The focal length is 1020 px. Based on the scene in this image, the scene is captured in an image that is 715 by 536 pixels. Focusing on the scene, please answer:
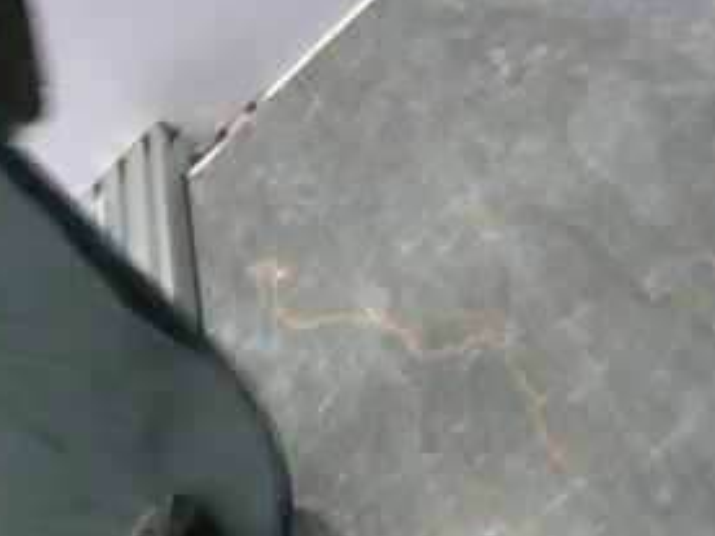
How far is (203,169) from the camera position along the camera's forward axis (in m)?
0.700

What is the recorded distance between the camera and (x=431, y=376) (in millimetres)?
465

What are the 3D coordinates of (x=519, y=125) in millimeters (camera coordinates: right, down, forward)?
(76, -66, 504)

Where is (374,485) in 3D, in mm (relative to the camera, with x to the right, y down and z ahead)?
(8, 99, 457)

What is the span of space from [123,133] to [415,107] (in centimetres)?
30.0

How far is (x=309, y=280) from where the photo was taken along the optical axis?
0.559 m

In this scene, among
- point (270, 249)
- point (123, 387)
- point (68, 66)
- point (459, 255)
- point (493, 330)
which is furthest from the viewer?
point (68, 66)

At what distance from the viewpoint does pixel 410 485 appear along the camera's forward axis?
443mm

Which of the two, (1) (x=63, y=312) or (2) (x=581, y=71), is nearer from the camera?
(1) (x=63, y=312)

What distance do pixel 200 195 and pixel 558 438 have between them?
35.4cm

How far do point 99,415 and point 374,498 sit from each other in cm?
32.0

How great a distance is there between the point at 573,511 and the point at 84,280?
0.933 feet

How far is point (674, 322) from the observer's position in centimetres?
39.4

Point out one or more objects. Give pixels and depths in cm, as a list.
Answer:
- napkin [11,392]: 15.2 cm

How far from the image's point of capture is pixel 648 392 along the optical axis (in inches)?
15.25

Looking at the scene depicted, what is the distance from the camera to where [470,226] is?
495mm

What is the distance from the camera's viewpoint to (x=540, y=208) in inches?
18.45

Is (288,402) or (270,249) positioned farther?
(270,249)
